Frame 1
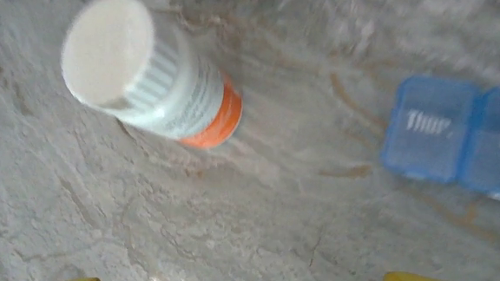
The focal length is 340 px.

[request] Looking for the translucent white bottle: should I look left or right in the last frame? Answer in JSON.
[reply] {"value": "left"}
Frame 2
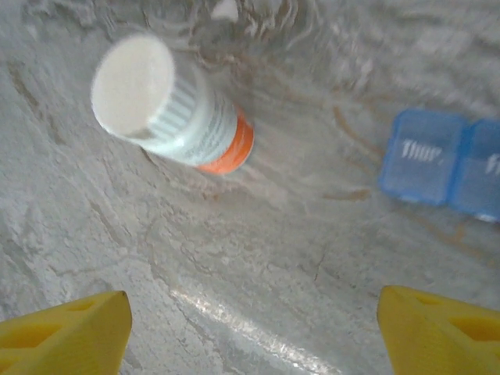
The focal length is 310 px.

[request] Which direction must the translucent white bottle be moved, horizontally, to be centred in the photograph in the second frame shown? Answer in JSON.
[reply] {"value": "right"}
